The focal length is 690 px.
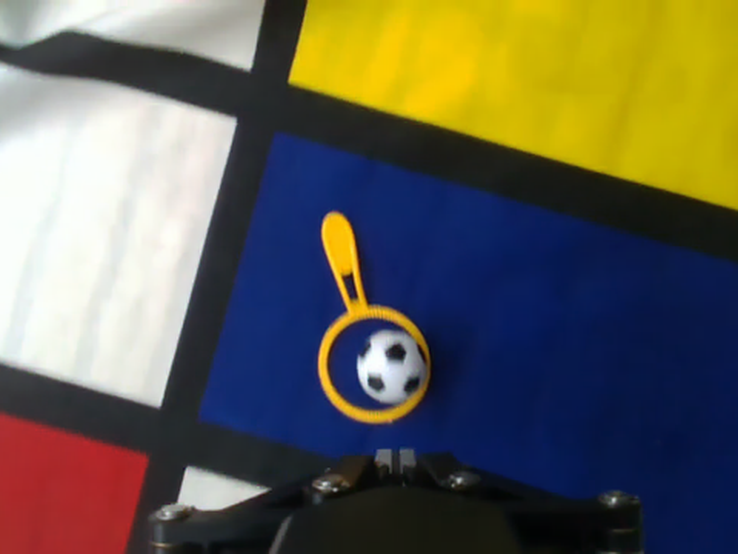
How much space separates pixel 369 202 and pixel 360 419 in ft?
0.356

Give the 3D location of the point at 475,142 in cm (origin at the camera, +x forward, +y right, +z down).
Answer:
(34.0, 5.3, -6.6)

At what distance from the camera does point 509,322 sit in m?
0.341

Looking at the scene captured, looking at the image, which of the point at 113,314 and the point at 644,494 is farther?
the point at 113,314

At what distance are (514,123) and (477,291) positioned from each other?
8.5cm

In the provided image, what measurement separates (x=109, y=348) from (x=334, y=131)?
0.158m

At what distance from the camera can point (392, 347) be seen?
333 millimetres

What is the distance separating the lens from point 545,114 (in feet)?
1.103

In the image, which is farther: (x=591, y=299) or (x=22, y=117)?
(x=22, y=117)

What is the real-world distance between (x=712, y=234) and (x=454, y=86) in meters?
0.145

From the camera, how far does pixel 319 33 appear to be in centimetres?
34.6

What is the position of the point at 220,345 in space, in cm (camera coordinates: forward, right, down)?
(35.6, -7.5, 3.4)

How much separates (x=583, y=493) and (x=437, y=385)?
89 mm

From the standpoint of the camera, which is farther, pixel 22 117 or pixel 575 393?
pixel 22 117

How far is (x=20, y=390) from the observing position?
36.7cm

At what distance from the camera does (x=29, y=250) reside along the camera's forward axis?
0.364 meters

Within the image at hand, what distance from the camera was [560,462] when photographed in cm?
34.1

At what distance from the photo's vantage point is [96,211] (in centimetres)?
36.0

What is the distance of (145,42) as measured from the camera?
353 millimetres

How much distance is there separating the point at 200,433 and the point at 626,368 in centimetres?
21.5

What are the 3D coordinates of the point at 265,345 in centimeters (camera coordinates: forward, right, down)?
(35.4, -5.2, 3.4)
